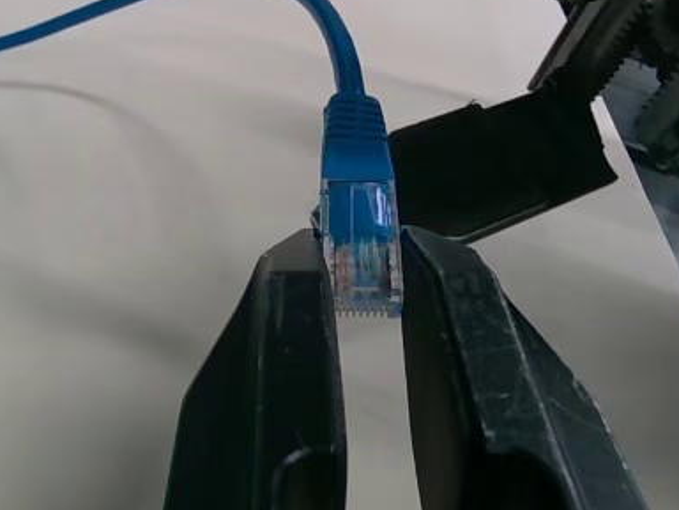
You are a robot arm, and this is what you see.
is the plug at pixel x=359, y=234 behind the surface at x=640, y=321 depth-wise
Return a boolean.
False
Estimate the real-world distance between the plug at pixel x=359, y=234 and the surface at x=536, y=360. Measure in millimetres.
32 millimetres.
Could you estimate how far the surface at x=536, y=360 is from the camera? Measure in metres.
0.072 metres.
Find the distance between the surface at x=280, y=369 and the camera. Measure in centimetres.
6.8 centimetres.
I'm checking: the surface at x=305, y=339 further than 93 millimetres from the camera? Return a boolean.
False
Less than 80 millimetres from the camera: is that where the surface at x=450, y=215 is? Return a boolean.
False
